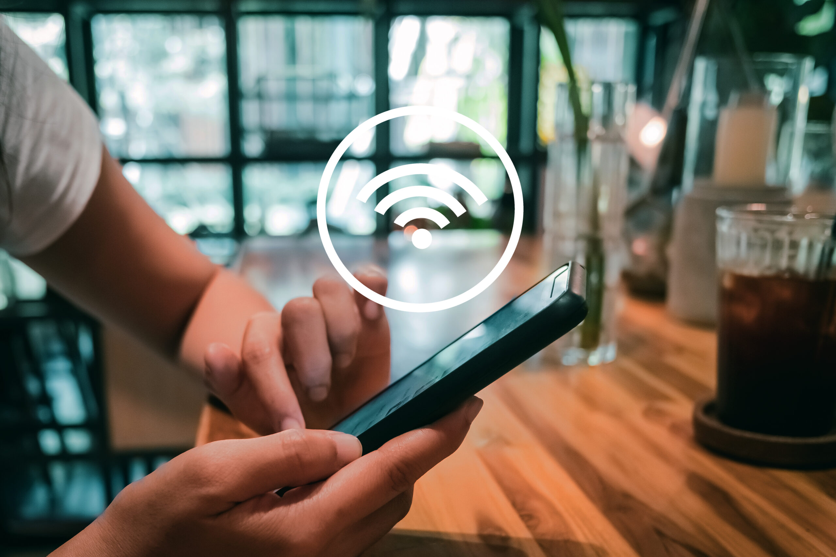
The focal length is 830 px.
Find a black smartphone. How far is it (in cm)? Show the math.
Position in the image: (473, 359)
Opposite edges: (358, 437), (584, 284)
Span in the image = √((584 − 358)² + (437 − 284)²) = 273 px
True span ≈ 10.5 cm
Depth = focal length × true span ÷ span in the image = 830 × 10.5 ÷ 273 = 31.9 cm
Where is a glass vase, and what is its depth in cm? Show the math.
Position in the image: (588, 210)
Opposite edges: (586, 363), (593, 83)
Span in the image = √((593 − 586)² + (363 − 83)²) = 280 px
True span ≈ 19.5 cm
Depth = focal length × true span ÷ span in the image = 830 × 19.5 ÷ 280 = 57.8 cm
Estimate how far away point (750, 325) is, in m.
0.431
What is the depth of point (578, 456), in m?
0.423
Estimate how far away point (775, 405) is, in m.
0.420
